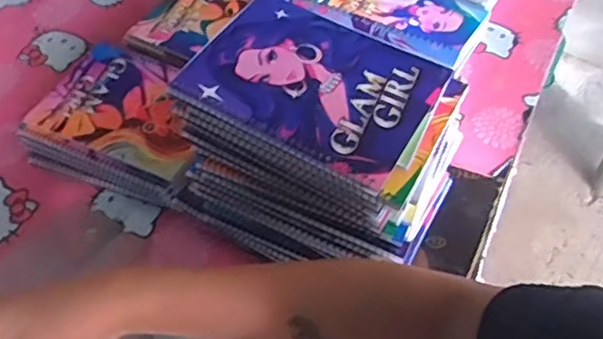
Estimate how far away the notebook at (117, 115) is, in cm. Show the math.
Edges: (32, 107), (194, 156)
Physical size ≈ 19.4 cm
Size in the image = √((194 - 32)² + (156 - 107)²) = 169 px
Focal length ≈ 660 px
Depth = focal length × physical size / size in the image = 660 × 19.4 / 169 = 75.8 cm
